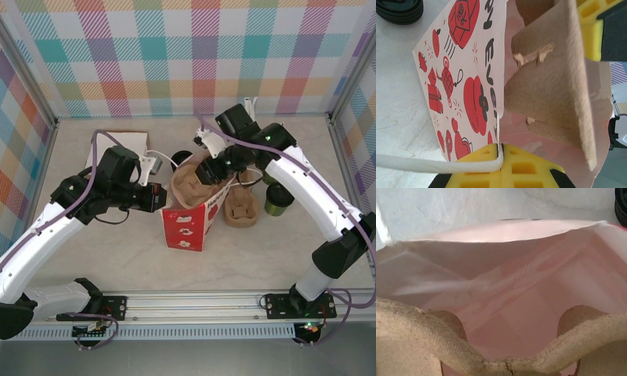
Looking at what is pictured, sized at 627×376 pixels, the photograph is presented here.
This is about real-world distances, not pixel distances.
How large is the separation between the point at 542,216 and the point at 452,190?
0.167 metres

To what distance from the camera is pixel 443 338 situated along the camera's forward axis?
78mm

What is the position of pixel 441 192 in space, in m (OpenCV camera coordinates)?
(-0.103, -0.154, 0.454)

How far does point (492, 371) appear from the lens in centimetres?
8.2

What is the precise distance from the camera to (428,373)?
97 millimetres

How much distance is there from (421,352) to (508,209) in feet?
1.135

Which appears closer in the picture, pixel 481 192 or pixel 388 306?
pixel 388 306

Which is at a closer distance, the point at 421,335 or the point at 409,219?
the point at 421,335

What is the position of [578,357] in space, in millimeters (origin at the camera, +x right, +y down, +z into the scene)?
(23, 23, 76)

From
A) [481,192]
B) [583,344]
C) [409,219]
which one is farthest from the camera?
[409,219]

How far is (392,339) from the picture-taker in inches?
3.63

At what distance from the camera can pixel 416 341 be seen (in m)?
0.079

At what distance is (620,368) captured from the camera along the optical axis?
95 millimetres

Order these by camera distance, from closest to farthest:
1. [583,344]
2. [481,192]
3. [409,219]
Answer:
[583,344] → [481,192] → [409,219]

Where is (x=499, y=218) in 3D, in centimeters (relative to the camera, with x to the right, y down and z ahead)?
(-0.3, -10.0, 40.9)

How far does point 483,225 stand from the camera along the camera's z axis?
408 mm

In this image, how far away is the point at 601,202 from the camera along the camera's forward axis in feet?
1.186

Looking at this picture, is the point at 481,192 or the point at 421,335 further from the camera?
the point at 481,192

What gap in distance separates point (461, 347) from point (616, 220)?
337 mm

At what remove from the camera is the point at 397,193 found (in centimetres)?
48.5

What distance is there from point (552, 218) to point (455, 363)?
0.324 meters

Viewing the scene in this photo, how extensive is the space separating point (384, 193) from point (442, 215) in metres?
0.140

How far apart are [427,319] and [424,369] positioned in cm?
2.8
